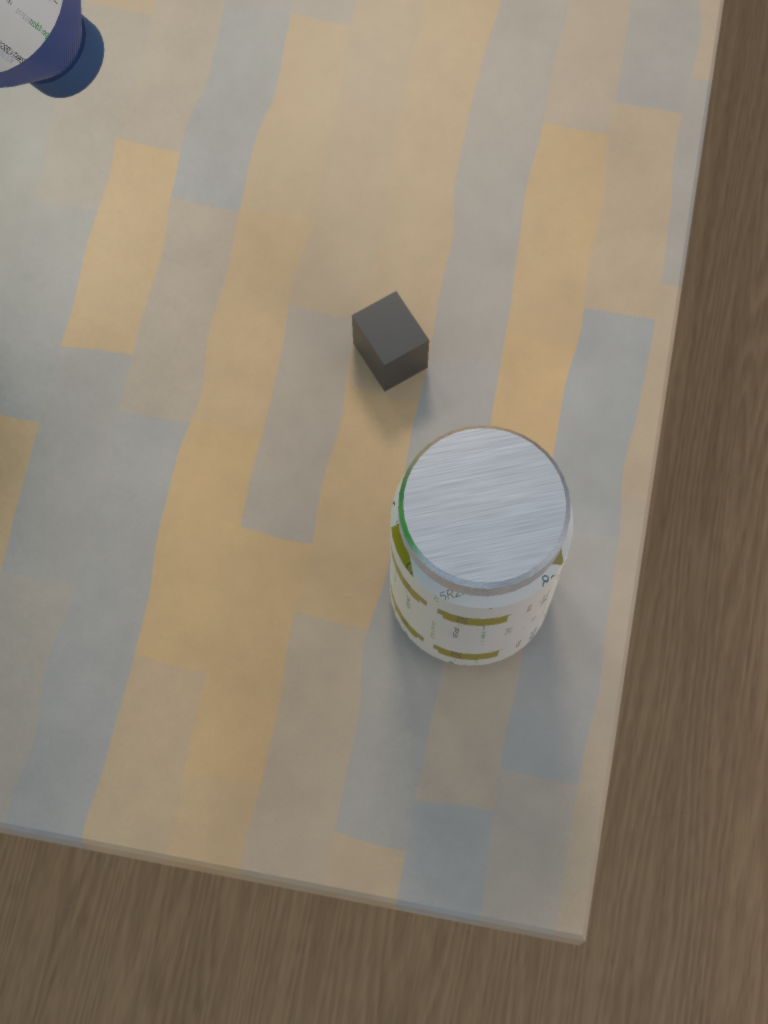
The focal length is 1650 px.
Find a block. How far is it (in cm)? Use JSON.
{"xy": [390, 341], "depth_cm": 76.8}
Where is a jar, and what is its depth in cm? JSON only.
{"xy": [478, 544], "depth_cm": 64.0}
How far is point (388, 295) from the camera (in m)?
0.776
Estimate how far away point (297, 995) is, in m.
1.312
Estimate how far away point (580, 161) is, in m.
0.835
